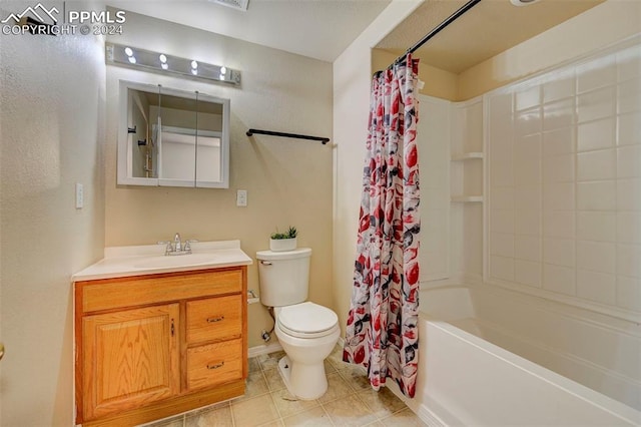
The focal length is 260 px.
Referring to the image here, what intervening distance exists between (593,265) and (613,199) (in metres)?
0.40

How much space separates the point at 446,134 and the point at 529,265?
119 cm

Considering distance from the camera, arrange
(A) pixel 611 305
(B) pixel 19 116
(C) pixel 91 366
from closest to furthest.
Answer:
(B) pixel 19 116 → (C) pixel 91 366 → (A) pixel 611 305

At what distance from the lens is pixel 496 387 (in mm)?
1079

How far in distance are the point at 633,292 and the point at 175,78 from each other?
10.0 ft

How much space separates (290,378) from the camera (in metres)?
1.66

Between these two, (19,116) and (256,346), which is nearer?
(19,116)

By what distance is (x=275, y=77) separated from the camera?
209 centimetres

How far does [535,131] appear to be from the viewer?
184 cm

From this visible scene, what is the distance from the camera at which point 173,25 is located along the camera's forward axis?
5.90ft

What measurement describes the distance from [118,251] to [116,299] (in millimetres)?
498

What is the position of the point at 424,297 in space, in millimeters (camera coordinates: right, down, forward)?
(802, 647, 2008)

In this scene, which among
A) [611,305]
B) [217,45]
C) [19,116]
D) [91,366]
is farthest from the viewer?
[217,45]

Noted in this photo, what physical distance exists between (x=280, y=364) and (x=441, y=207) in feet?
5.82

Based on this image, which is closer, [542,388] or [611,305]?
[542,388]

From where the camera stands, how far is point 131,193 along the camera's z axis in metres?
1.69

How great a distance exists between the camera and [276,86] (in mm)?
2086

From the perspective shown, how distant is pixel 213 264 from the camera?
4.80 ft

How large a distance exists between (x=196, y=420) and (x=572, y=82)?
9.82 feet

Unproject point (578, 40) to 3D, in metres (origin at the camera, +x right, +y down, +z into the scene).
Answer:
(1.60, -1.07, 1.61)

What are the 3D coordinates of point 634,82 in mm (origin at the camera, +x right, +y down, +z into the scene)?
(1697, -706, 1402)

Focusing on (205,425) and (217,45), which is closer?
(205,425)

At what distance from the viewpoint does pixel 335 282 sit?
88.7 inches
